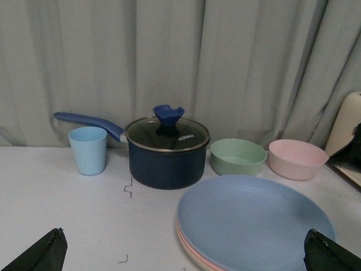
(1) would 200 mm of forward travel leave the gripper short of the blue plate at (251, 224)
(yes/no)
Solution: Yes.
(2) Relative to my gripper, is the blue plate at (251, 224) on the left or the right?
Solution: Right.
(3) How big is the sideways gap from the hand to the cream appliance at (358, 129), and which way? Answer in millimeters.
Solution: 262 mm right.
(4) Along the direction of approach, how far does the cream appliance at (358, 129) lie ahead of the tips? Answer in millimeters.
Solution: ~279 mm.
